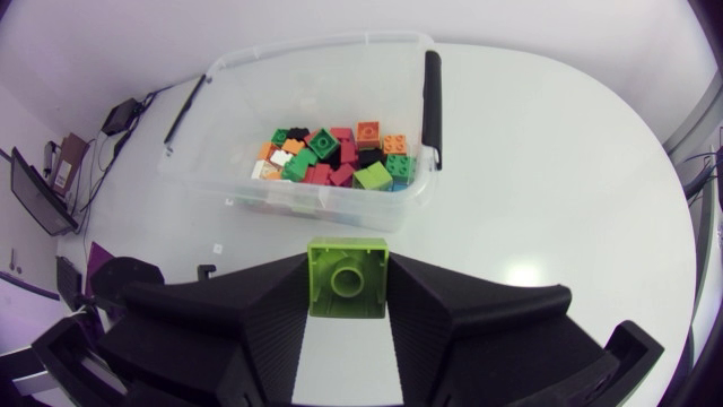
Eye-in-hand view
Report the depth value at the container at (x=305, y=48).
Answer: Its depth is about 26 cm.
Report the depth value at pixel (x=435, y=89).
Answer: Its depth is about 18 cm.
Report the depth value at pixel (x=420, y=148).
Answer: Its depth is about 17 cm.
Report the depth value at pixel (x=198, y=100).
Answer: Its depth is about 26 cm.
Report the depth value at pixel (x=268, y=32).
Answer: Its depth is about 49 cm.
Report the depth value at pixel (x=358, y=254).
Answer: Its depth is about 10 cm.
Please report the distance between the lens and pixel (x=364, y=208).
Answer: Looks like 16 cm.
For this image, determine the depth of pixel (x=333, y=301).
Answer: That's 10 cm.
